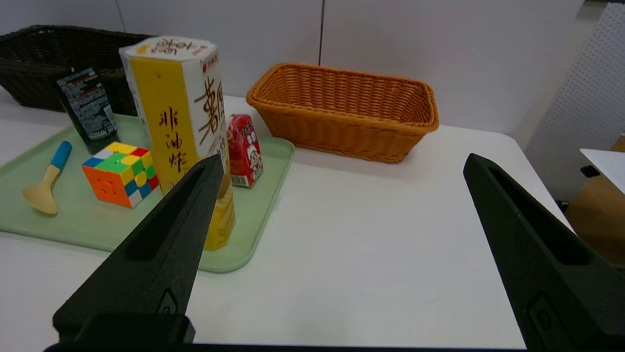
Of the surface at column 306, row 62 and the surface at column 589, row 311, the surface at column 306, row 62 is lower.
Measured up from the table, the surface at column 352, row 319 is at 0.0 centimetres.
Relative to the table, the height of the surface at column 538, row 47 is 17.2 centimetres.
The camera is 28.6 centimetres above the table.
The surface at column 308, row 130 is 4.8 centimetres above the table.
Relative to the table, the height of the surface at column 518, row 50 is 16.5 centimetres.
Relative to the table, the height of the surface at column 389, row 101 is 5.8 centimetres.
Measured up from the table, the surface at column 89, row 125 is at 5.7 centimetres.
